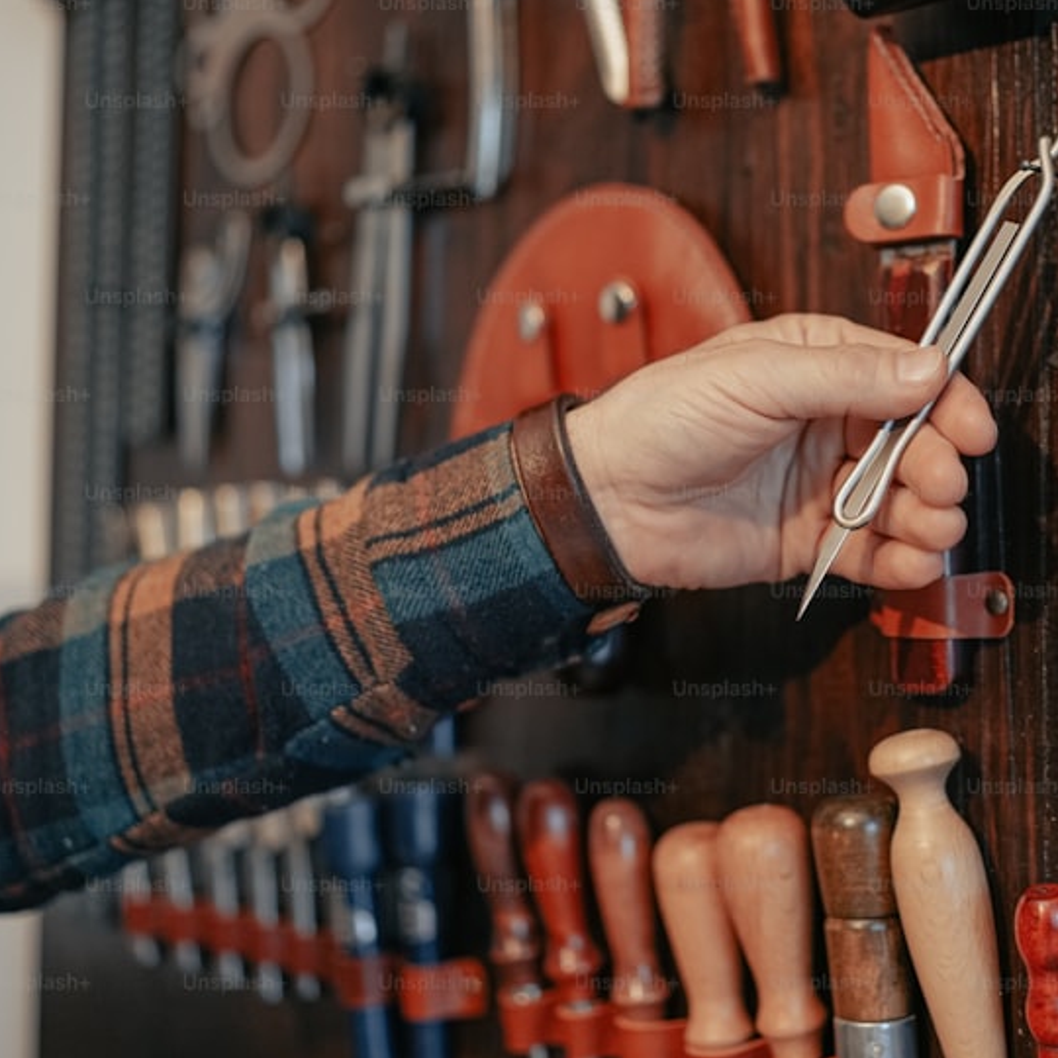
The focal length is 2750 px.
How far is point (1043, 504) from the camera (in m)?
0.810
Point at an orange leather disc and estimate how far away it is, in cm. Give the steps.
Location: (594, 300)
Edges: (453, 406), (708, 234)
Apparent size = sqrt((708 - 453)^2 + (406 - 234)^2) = 308 px
Actual size ≈ 10.5 cm
Depth = focal length * actual size / apparent size = 2750 * 10.5 / 308 = 93.8 cm
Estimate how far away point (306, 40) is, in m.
1.133
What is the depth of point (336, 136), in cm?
111.4
